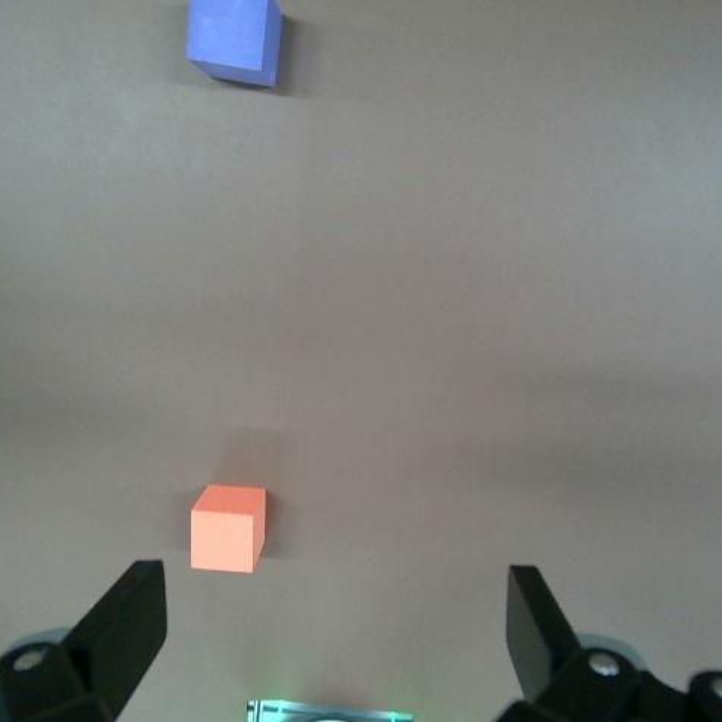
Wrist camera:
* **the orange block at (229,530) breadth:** 7 cm
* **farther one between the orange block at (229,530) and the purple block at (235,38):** the orange block
